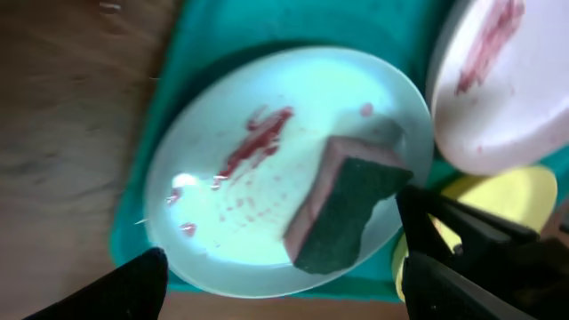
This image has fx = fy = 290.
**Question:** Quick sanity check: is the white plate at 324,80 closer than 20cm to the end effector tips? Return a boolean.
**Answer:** true

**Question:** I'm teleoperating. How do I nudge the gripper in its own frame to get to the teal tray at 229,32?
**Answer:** 2.6cm to the left / 6.7cm up / 8.3cm forward

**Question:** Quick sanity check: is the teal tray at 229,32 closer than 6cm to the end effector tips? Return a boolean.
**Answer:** false

